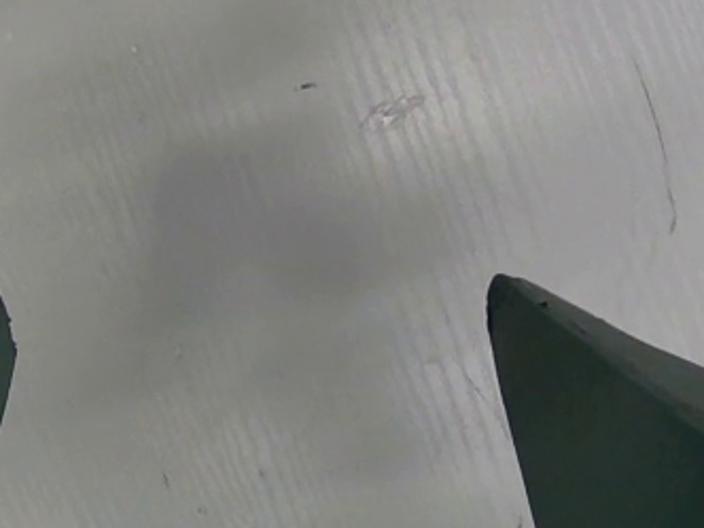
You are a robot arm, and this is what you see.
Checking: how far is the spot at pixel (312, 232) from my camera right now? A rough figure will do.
Around 23 cm.

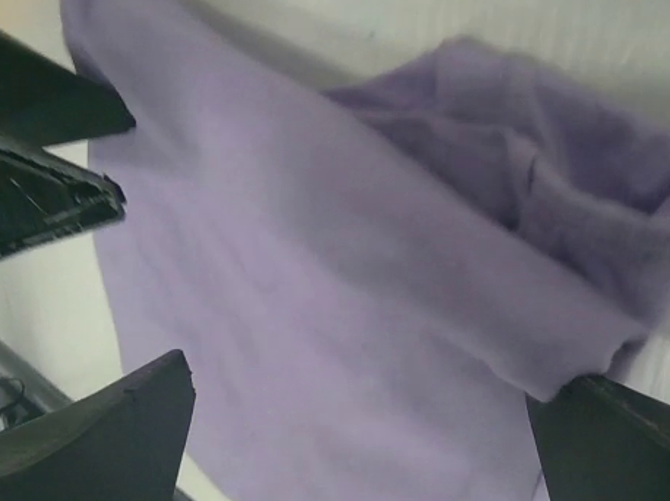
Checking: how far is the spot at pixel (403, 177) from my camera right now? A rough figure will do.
Around 17 cm.

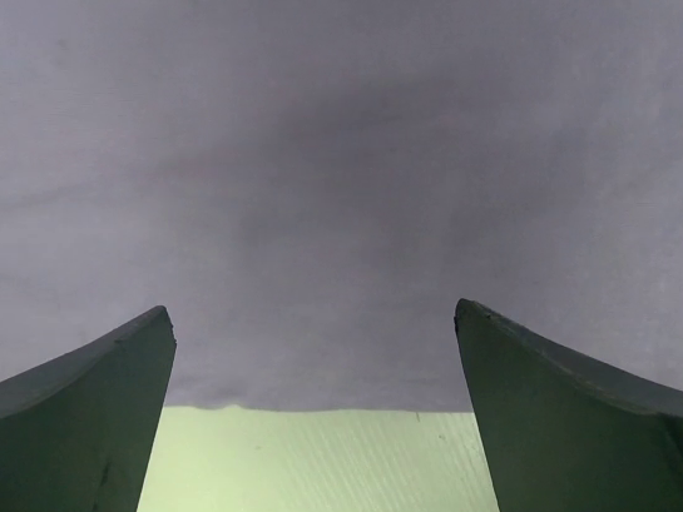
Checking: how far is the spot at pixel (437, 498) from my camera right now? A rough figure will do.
Around 22 cm.

